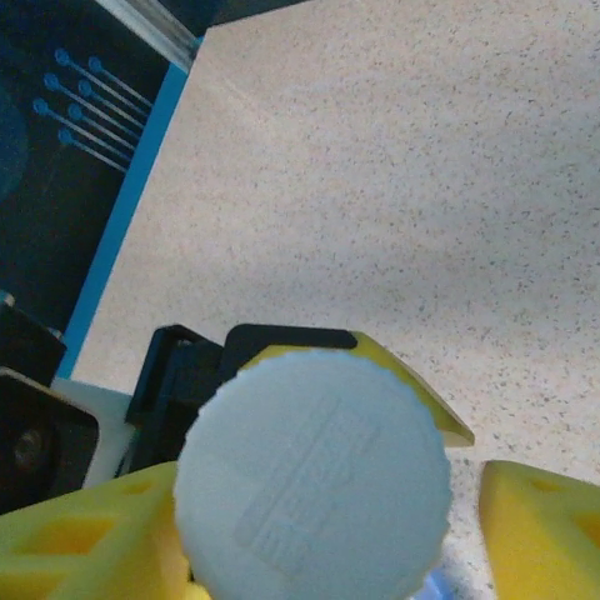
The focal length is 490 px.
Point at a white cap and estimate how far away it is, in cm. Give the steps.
Pixel: (313, 490)
Edges: (178, 475), (449, 475)
Size in pixels = 449 − 178 = 271 px
Real size ≈ 3.9 cm
Distance from the camera = focal length × real size / size in pixels = 490 × 3.9 / 271 = 7.1 cm
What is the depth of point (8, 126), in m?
0.603
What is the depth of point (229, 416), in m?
0.073
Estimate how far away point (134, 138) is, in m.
0.734
